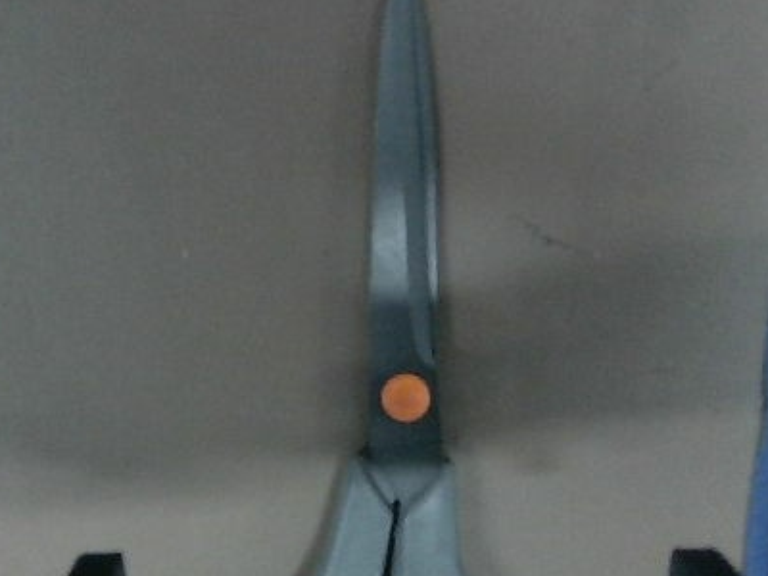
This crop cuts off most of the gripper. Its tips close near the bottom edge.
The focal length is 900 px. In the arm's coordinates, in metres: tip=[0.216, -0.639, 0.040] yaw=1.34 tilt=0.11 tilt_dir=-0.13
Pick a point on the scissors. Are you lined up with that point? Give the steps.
Scissors: at (404, 396)
Where the gripper would land: (387, 471)
Offset right in the picture ~ 0.003 m
Offset up in the picture ~ 0.017 m
Picture right, in the arm's axes = (cos(yaw), sin(yaw)) = (cos(1.34), sin(1.34)) = (0.229, 0.973)
Picture up, in the arm's axes = (-sin(yaw), cos(yaw)) = (-0.973, 0.229)
Move = offset right * picture right + offset up * picture up = 0.003 * (0.229, 0.973) + 0.017 * (-0.973, 0.229) = (-0.016, 0.007) m
Goal = tip + move = (0.216, -0.639) + (-0.016, 0.007) = (0.200, -0.632) m
Distance to move = sqrt((-0.016)**2 + 0.007**2) = 0.017 m
Lined up (within 0.02 m)? 0.017 < 0.02, so yes
